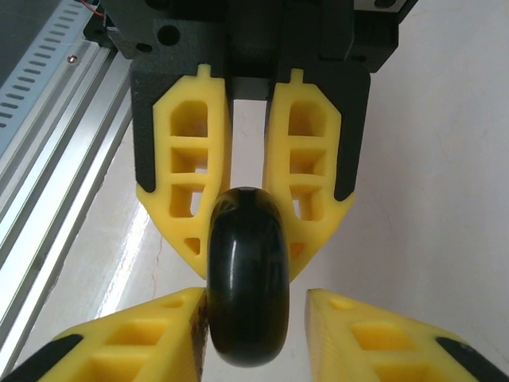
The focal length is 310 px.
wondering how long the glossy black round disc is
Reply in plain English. Based on the photo, the length of the glossy black round disc is estimated at 0.046 m.
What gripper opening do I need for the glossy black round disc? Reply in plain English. The glossy black round disc has a width of 0.020 m.
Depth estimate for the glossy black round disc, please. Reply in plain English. The z-distance from the camera to the glossy black round disc is 0.073 m.
